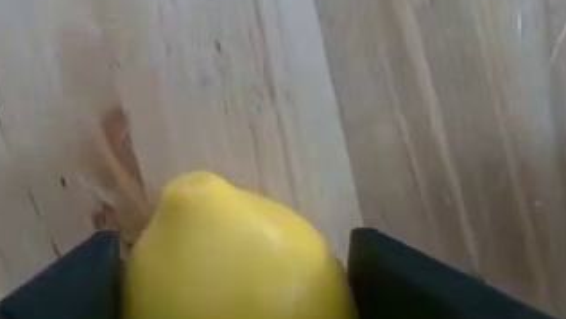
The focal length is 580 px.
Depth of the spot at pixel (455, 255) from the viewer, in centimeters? 13.8 centimeters
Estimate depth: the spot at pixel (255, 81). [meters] 0.125 meters
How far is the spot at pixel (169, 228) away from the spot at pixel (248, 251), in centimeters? 1.4 centimeters
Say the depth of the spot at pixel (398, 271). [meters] 0.090 meters
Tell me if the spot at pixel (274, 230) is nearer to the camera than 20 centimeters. Yes
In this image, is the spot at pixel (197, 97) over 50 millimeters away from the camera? Yes
